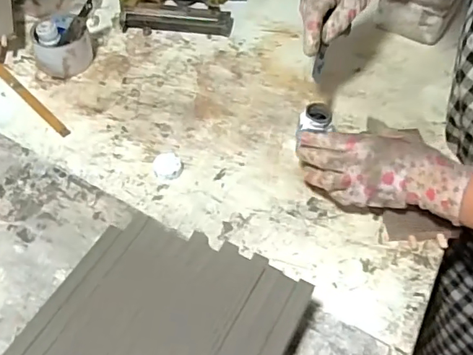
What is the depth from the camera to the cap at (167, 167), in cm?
61.7
